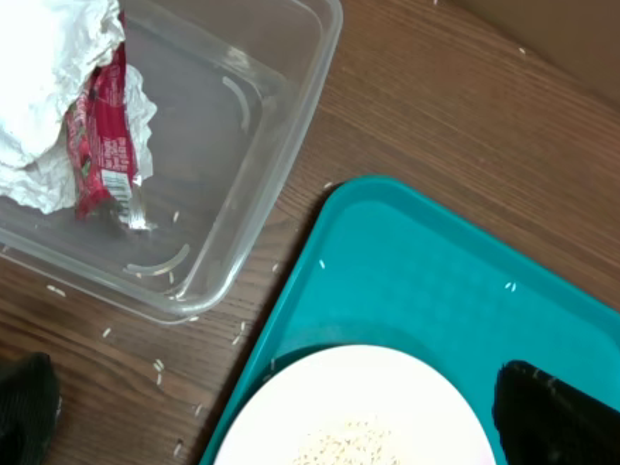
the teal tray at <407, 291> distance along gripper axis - 7.8in.
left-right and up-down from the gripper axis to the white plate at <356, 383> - Right 2.0in; down 5.9in.
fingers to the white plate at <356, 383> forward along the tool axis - 5.6in.
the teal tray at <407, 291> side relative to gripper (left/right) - Right.
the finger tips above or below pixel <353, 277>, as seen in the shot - Below.
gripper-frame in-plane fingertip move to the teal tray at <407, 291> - Right 3.6in; down 4.7in.
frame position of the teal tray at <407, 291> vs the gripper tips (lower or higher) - Higher.
